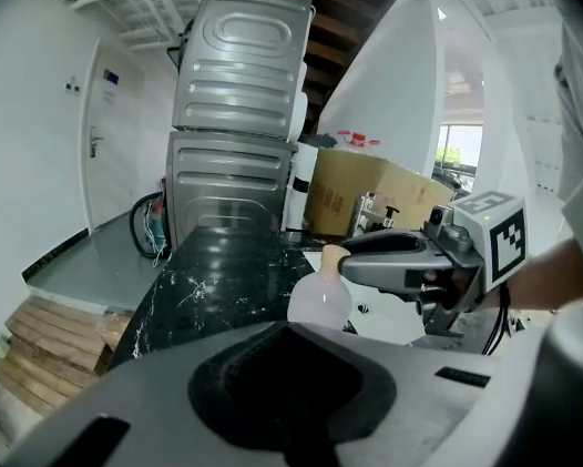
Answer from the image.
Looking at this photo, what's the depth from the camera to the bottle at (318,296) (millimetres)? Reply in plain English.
Maybe 164 millimeters.
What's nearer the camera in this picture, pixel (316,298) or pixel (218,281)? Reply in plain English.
Pixel (316,298) is nearer.
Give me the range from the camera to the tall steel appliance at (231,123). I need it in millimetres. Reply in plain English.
557 millimeters or so.
